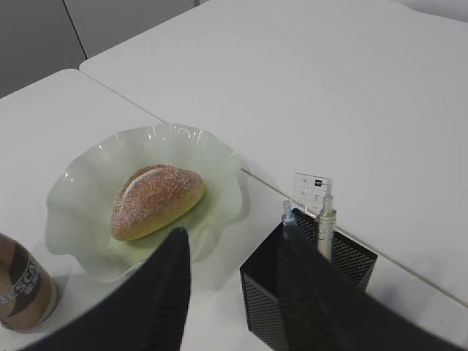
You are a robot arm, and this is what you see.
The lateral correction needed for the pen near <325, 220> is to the right.
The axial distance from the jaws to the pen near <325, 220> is 11 cm.
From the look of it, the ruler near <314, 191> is 28 cm from the camera.
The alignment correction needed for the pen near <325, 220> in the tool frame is 7 cm right and 7 cm down.
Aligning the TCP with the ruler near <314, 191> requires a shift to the right.
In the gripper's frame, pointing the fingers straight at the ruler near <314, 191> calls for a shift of 7 cm right and 6 cm down.
